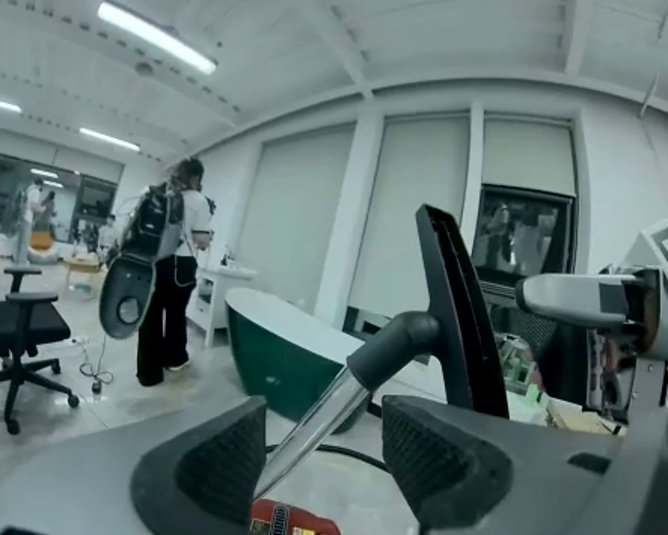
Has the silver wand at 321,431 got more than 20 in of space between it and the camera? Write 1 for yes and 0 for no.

0

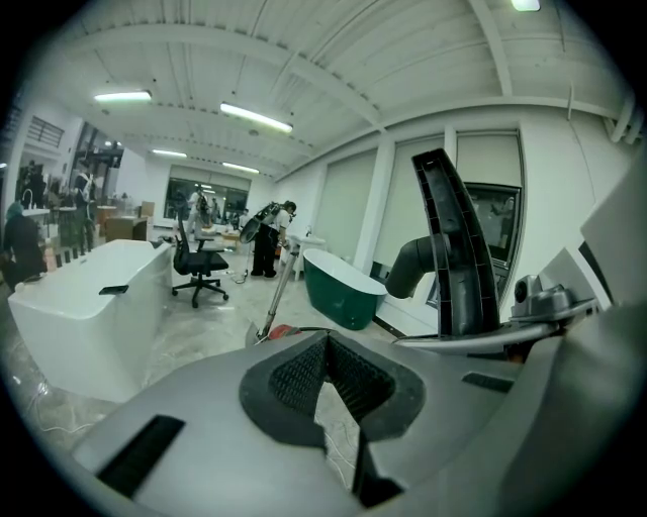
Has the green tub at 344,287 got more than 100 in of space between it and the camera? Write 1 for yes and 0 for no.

0

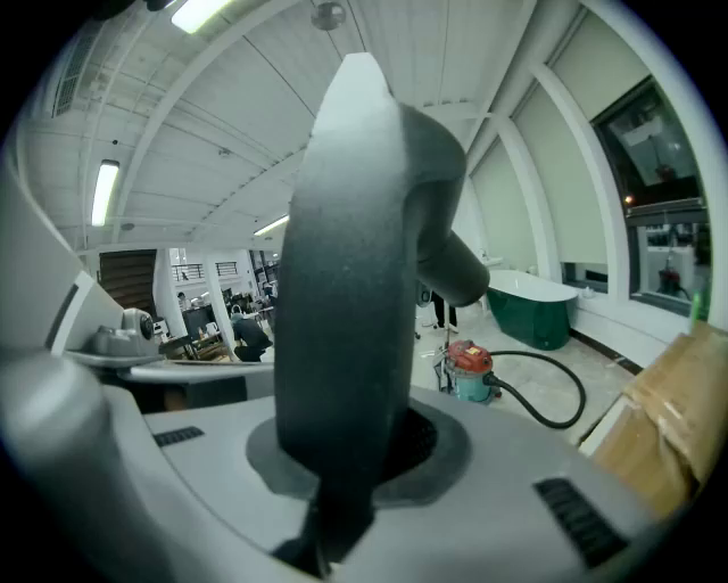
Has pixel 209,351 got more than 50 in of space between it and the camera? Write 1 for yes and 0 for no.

1

